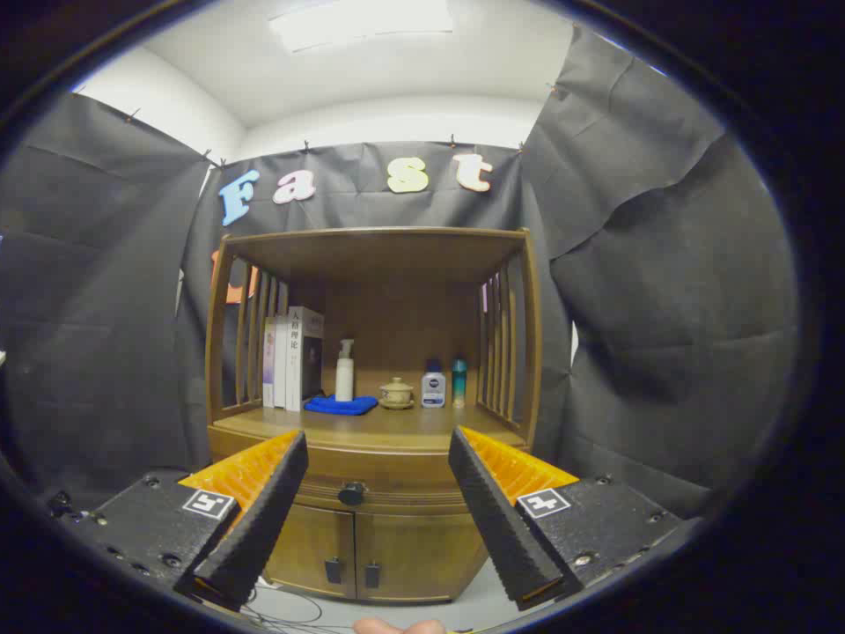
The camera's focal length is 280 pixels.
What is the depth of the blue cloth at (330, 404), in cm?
63.7
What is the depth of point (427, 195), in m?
1.16
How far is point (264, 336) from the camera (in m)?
0.61
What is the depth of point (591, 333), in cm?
78.2
